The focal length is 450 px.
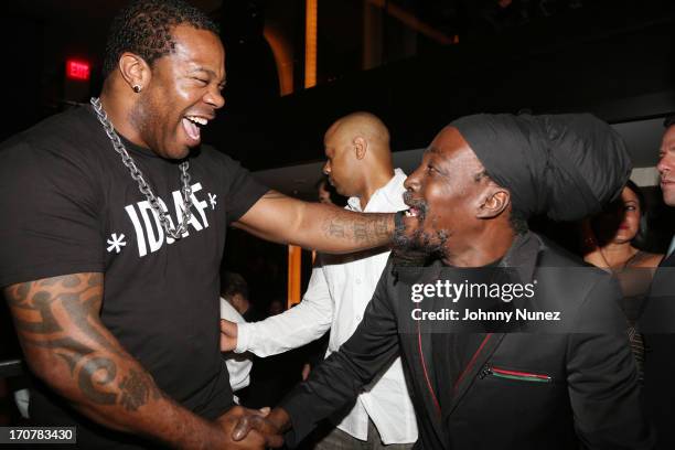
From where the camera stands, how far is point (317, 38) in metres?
9.46

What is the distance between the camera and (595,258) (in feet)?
11.3

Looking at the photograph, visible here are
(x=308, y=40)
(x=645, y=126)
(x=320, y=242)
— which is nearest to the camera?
(x=320, y=242)

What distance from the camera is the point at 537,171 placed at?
62.8 inches

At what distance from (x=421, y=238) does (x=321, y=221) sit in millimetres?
581

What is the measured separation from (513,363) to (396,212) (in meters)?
1.02

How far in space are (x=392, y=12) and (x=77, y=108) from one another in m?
8.50

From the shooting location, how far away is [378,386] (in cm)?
240

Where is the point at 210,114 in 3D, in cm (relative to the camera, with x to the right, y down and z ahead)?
(-51, -45, 182)

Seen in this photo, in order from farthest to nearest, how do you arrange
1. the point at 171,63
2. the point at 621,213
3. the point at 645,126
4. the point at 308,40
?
the point at 308,40
the point at 645,126
the point at 621,213
the point at 171,63

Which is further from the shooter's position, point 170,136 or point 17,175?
point 170,136

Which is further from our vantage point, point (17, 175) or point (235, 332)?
point (235, 332)

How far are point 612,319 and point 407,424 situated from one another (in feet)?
4.22

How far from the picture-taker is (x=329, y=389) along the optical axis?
193 cm

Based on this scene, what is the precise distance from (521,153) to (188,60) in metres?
1.25

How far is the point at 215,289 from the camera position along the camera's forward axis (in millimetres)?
1801

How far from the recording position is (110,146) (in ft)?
5.24

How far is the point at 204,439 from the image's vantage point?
148cm

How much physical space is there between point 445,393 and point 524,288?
1.54 ft

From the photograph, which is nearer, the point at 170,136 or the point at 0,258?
the point at 0,258

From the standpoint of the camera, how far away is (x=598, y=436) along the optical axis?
1.39 meters

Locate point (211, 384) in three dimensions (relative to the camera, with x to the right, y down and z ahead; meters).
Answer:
(-0.49, 0.62, 1.77)

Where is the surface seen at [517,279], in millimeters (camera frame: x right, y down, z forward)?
(648, 196, 1629)
